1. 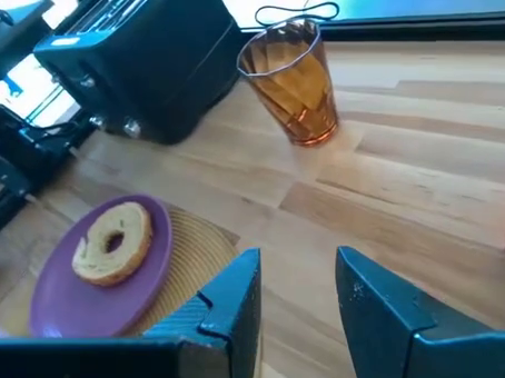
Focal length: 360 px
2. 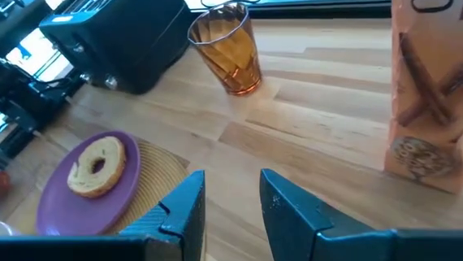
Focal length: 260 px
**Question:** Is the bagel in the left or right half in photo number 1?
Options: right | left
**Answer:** left

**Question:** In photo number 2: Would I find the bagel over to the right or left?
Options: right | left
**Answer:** left

